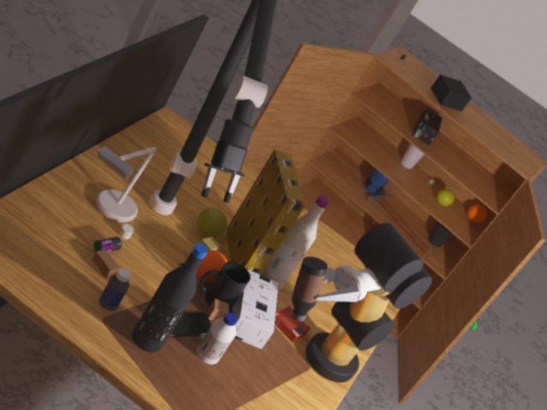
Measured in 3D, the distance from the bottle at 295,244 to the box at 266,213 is 0.1 metres.
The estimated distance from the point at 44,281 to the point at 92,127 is 0.5 metres.
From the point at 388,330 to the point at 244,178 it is 0.8 metres.
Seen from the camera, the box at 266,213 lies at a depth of 2.4 metres.
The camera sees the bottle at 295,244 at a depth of 2.4 metres.
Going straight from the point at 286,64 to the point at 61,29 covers 1.3 metres.
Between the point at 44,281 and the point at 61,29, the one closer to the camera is the point at 44,281.
